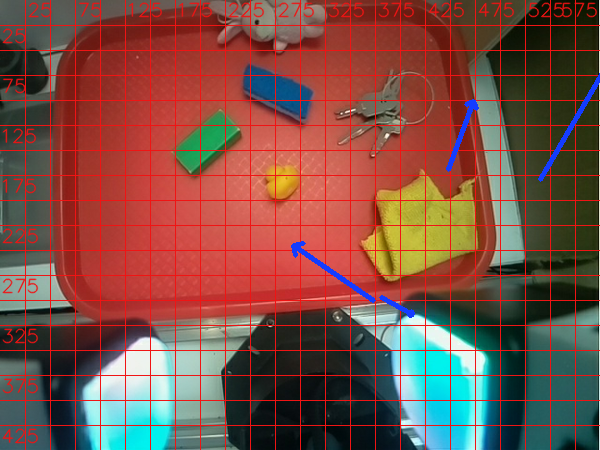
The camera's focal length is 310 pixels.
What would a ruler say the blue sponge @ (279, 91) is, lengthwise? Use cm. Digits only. 7.0
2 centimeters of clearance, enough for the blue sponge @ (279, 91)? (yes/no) No.
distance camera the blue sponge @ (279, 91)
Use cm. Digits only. 28.1
